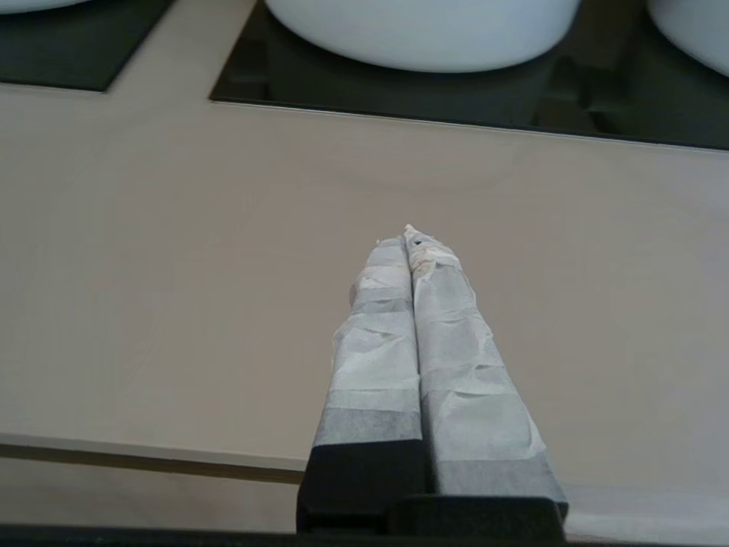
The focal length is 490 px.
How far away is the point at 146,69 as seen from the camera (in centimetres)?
39.9

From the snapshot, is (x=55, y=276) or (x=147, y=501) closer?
(x=147, y=501)

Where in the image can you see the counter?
[70,267]

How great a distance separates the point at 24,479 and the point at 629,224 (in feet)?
1.178

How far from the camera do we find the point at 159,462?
0.718ft

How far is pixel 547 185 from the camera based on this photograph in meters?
0.332

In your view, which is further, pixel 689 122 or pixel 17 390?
pixel 689 122

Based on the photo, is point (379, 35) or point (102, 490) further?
point (379, 35)

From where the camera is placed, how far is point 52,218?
0.988 feet

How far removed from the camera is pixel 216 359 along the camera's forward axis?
0.248 meters

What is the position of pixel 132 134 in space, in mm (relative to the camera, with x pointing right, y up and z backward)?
(-166, 100, -350)

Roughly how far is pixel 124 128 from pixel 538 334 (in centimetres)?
31.6

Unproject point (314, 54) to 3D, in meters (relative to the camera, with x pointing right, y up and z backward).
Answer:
(-0.043, 0.186, -0.415)

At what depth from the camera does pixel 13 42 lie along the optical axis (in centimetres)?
41.4

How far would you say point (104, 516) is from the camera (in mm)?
210

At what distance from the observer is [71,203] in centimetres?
30.9

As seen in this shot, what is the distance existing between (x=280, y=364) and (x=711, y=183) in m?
0.320

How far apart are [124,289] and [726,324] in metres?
0.337
